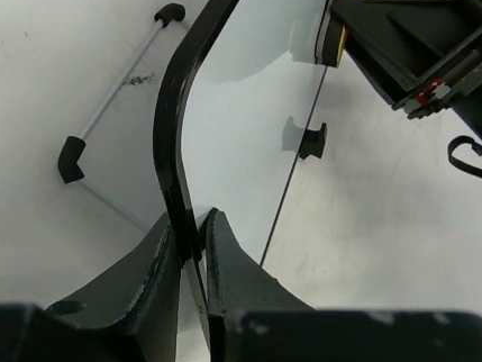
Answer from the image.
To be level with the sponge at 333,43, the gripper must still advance 18.1 centimetres.
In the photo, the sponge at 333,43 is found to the right of the gripper.
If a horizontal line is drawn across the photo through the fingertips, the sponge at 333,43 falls above it.
